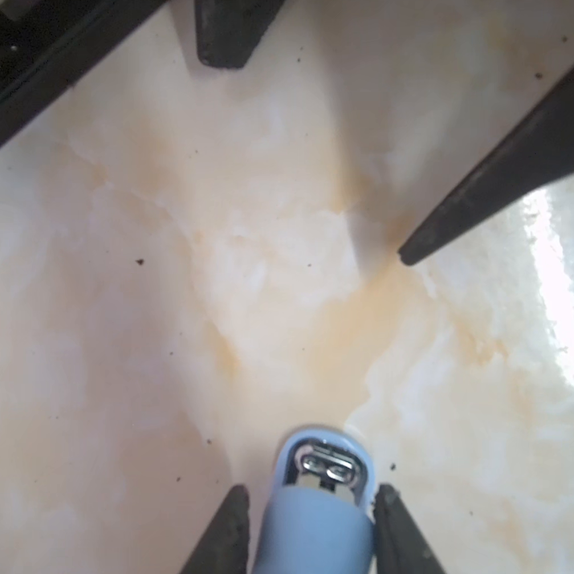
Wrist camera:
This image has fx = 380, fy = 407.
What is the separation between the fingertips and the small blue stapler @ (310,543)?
Approximately 1.8 cm
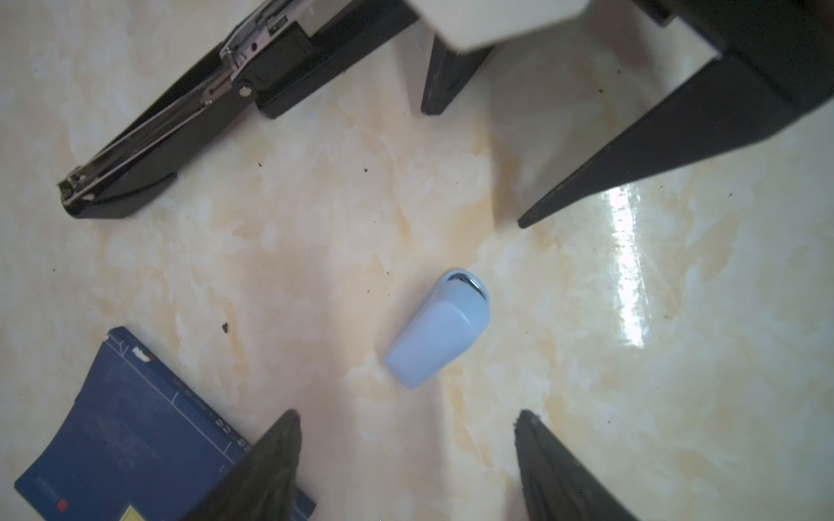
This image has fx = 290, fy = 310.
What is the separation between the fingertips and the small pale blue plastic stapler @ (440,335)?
Approximately 4.2 cm
